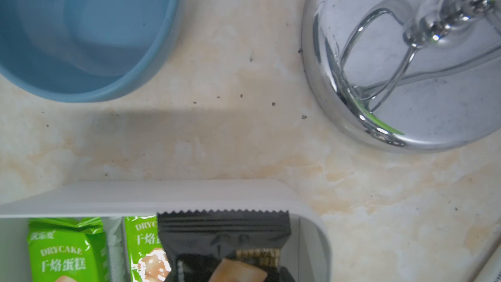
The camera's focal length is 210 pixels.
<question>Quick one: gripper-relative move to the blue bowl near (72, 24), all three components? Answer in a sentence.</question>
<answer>Go 10.8 centimeters to the left, 9.6 centimeters up and 9.7 centimeters forward.</answer>
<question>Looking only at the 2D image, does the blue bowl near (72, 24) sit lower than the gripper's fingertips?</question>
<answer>No.</answer>
